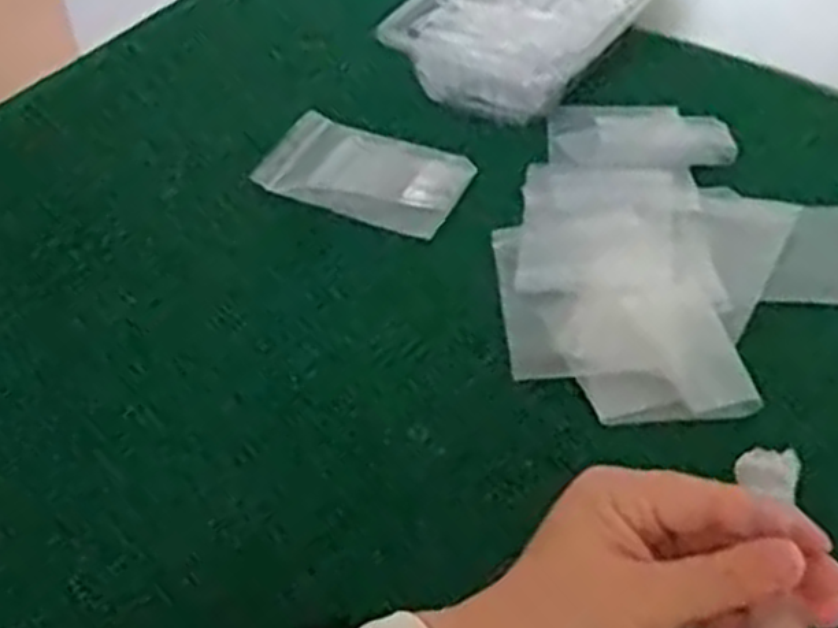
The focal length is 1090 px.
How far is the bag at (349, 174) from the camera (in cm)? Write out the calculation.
Endpoints: (274, 146), (457, 203)
True span ≈ 11.8 cm
Apparent span = √((457 − 274)² + (203 − 146)²) = 192 px
Depth = focal length × true span / apparent span = 1090 × 11.8 / 192 = 67.0 cm
